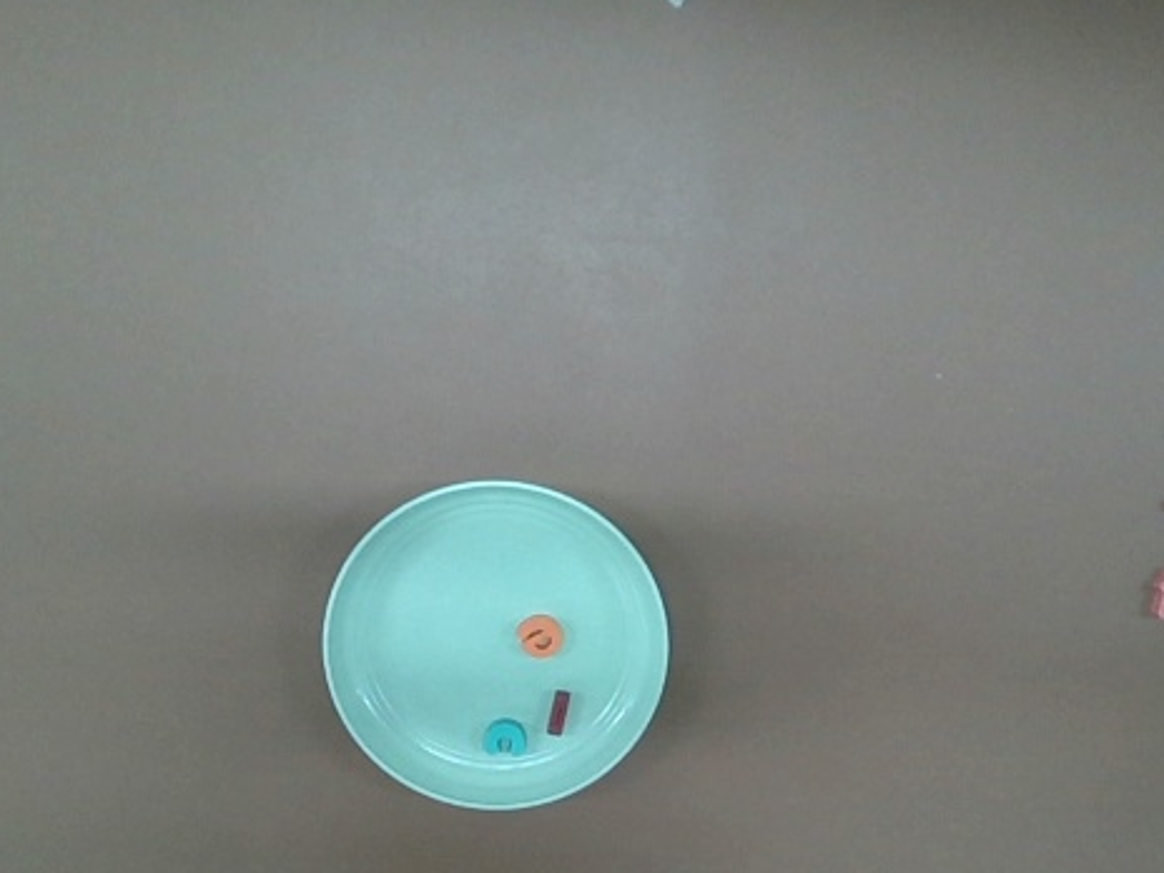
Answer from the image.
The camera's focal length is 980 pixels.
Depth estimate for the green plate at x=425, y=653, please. 57.9 centimeters or so.
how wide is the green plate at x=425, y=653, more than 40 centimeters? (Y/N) N
